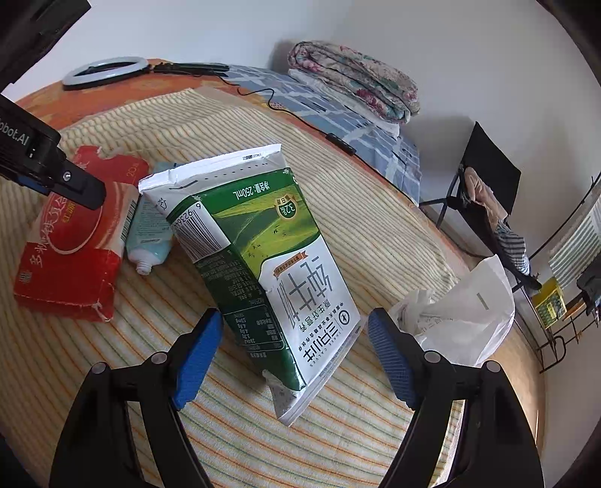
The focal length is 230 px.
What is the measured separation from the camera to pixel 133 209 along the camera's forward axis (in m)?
0.129

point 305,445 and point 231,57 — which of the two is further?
point 231,57

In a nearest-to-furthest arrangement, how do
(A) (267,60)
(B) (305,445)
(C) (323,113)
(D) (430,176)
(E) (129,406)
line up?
(E) (129,406), (B) (305,445), (C) (323,113), (A) (267,60), (D) (430,176)

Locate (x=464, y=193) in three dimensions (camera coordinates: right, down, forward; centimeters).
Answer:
(74.3, -24.5, 79.7)

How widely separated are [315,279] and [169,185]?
0.284 feet

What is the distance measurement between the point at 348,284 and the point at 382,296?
0.040 metres

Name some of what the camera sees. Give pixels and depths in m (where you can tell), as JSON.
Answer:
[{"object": "folded quilt", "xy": [357, 83], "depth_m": 0.914}, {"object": "light-blue tube", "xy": [150, 233], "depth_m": 0.127}, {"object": "black chair", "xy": [496, 166]}, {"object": "ring light", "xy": [105, 70]}, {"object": "crumpled white plastic bag", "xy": [462, 319], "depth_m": 0.132}]

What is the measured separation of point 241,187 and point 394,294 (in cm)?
17.8

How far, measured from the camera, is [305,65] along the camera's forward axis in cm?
92.3

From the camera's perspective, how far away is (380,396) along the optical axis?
0.461 feet

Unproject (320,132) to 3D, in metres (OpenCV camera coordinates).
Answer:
(0.054, -0.247, 0.443)

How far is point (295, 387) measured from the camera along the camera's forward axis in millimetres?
99

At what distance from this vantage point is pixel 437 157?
1.301 m

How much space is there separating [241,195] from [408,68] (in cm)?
175.5

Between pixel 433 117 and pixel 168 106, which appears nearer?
pixel 168 106

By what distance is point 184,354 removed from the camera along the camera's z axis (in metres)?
0.071

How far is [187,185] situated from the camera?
91mm

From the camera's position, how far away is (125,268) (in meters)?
0.118
